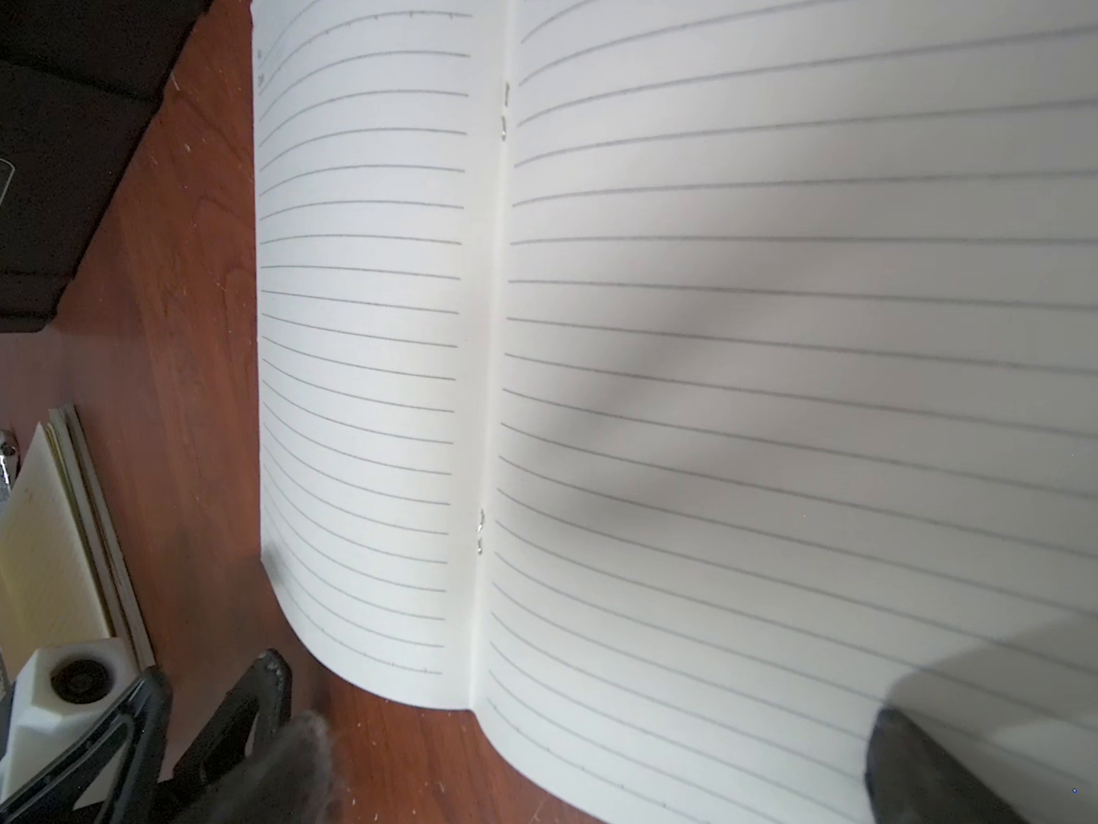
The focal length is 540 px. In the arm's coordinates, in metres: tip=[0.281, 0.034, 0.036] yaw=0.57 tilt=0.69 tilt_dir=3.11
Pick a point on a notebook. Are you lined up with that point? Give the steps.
Notebook: at (806, 306)
Where the gripper would land if lowered vertically: (675, 675)
Gap right in the picture ~ 0.025 m
Gap up in the picture ~ 0.072 m
Picture right, in the arm's axes = (cos(yaw), sin(yaw)) = (cos(0.57), sin(0.57)) = (0.842, 0.540)
Picture up, in the arm's axes = (-sin(yaw), cos(yaw)) = (-0.540, 0.842)
Move = gap right * picture right + gap up * picture up = 0.025 * (0.842, 0.540) + 0.072 * (-0.540, 0.842) = (-0.018, 0.074) m
New position = tip + move = (0.281, 0.034) + (-0.018, 0.074) = (0.263, 0.108) m
Length of the move = sqrt((-0.018)**2 + 0.074**2) = 0.076 m
Lined up (within 0.02 m)? 0.076 >= 0.02, so no
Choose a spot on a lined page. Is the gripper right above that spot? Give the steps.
Lined page: at (377, 72)
Where the gripper would land if lowered vertically: (675, 675)
Gap right in the picture ~ -0.085 m
Gap up in the picture ~ 0.135 m
Picture right, in the arm's axes = (cos(yaw), sin(yaw)) = (cos(0.57), sin(0.57)) = (0.842, 0.540)
Picture up, in the arm's axes = (-sin(yaw), cos(yaw)) = (-0.540, 0.842)
Move = gap right * picture right + gap up * picture up = -0.085 * (0.842, 0.540) + 0.135 * (-0.540, 0.842) = (-0.144, 0.068) m
New position = tip + move = (0.281, 0.034) + (-0.144, 0.068) = (0.137, 0.102) m
Length of the move = sqrt((-0.144)**2 + 0.068**2) = 0.159 m
Lined up (within 0.02 m)? 0.159 >= 0.02, so no
